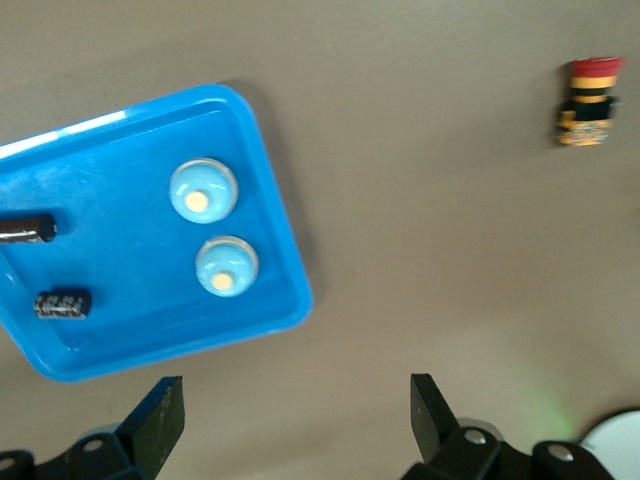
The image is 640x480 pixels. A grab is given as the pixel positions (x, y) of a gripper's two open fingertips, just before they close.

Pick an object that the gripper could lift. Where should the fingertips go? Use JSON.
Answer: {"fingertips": [[170, 158], [240, 214]]}

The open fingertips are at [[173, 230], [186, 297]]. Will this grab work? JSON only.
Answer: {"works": false, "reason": "misses"}

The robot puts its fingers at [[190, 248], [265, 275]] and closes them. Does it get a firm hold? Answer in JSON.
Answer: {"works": true}

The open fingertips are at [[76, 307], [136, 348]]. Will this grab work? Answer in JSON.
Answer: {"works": false, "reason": "finger_hits_object"}

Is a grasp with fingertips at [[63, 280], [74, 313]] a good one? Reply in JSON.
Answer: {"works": true}

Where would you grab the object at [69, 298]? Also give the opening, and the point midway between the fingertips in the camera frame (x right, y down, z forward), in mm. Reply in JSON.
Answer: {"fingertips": [[34, 278], [100, 320]], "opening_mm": 81, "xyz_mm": [-286, 66, 432]}

